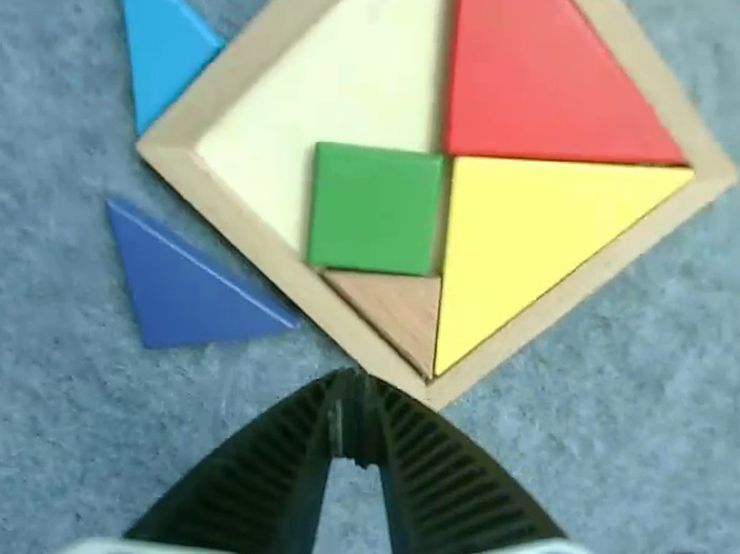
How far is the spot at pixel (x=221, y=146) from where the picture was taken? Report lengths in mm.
The depth is 158 mm.
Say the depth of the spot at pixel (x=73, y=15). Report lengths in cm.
I'd say 15.0 cm.
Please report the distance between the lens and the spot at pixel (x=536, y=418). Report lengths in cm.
I'd estimate 18.6 cm.
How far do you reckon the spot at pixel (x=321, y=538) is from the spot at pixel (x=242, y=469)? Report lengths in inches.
Around 4.9 in.
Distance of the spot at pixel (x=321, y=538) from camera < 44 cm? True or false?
true
